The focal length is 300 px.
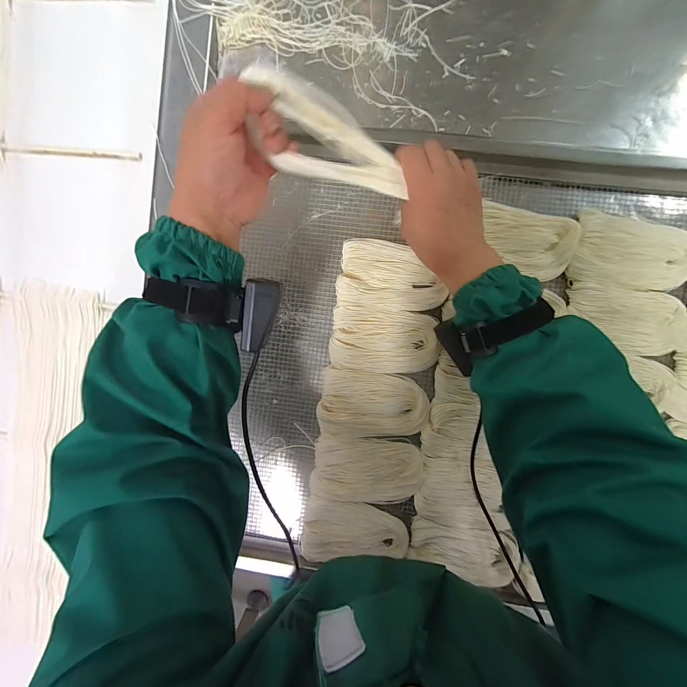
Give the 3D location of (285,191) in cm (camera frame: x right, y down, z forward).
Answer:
(-7.8, -20.6, 40.8)

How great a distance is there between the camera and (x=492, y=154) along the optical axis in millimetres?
386

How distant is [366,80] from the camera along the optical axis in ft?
1.304

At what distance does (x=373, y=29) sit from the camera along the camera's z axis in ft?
1.287

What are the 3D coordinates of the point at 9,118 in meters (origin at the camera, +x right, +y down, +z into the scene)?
(-0.461, -0.310, 0.417)

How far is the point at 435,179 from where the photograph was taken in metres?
0.292

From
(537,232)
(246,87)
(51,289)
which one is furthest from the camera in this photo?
(51,289)

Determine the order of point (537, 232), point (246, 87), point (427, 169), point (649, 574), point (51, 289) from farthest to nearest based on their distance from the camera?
point (51, 289)
point (537, 232)
point (427, 169)
point (246, 87)
point (649, 574)

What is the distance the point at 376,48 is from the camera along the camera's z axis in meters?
0.394

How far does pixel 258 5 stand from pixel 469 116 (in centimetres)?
31.5

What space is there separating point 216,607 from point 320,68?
58.8 centimetres

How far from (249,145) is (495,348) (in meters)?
0.301

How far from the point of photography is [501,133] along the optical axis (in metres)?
0.386

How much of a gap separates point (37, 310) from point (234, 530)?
41.8cm

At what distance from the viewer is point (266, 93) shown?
24.8 cm

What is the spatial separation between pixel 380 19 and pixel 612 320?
485 millimetres

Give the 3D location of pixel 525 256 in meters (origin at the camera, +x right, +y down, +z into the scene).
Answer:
(0.228, -0.108, 0.378)

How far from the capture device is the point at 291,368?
424 mm

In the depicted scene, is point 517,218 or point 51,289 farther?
point 51,289

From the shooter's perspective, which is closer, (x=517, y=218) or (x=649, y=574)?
(x=649, y=574)

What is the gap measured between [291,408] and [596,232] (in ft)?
1.461

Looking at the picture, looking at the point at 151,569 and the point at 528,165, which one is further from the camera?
the point at 528,165

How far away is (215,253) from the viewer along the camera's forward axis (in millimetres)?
255
